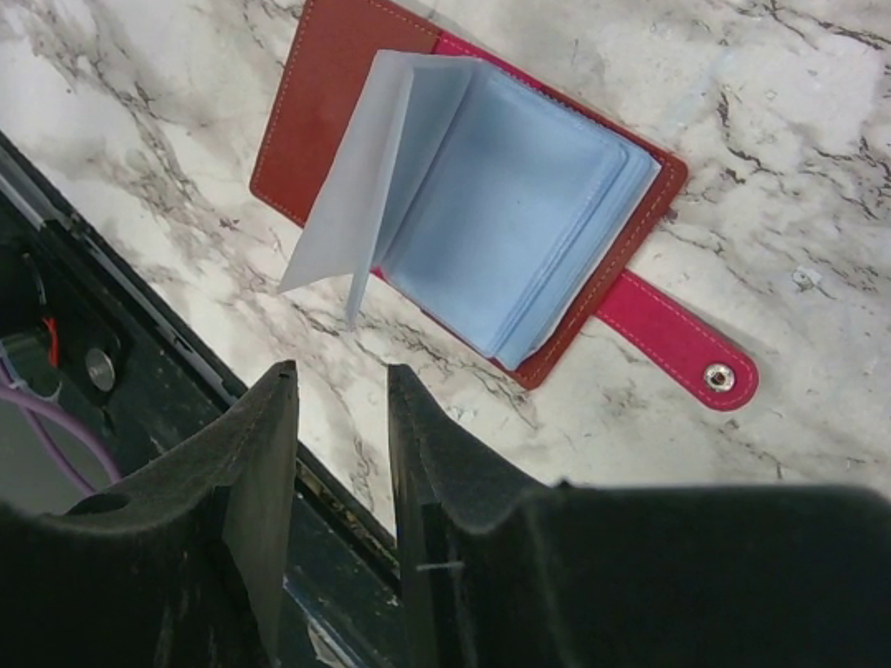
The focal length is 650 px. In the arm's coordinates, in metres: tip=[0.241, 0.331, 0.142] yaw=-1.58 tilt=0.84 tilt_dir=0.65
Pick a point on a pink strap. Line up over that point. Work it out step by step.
Pink strap: at (686, 348)
Where the gripper would land: (528, 278)
Gap right in the picture ≈ 0.056 m
Gap up in the picture ≈ -0.019 m
Picture right, in the arm's axes = (cos(yaw), sin(yaw)) = (cos(-1.58), sin(-1.58)) = (-0.009, -1.000)
Picture up, in the arm's axes = (-sin(yaw), cos(yaw)) = (1.000, -0.009)
Move = gap right × picture right + gap up × picture up = 0.056 × (-0.009, -1.000) + (-0.019) × (1.000, -0.009) = (-0.020, -0.056) m
New position = tip + move = (0.241, 0.331) + (-0.020, -0.056) = (0.221, 0.275) m
Length of the move = √((-0.020)² + (-0.056)²) = 0.059 m
Lined up before moving (within 0.02 m)? 0.059 ≥ 0.02, so no
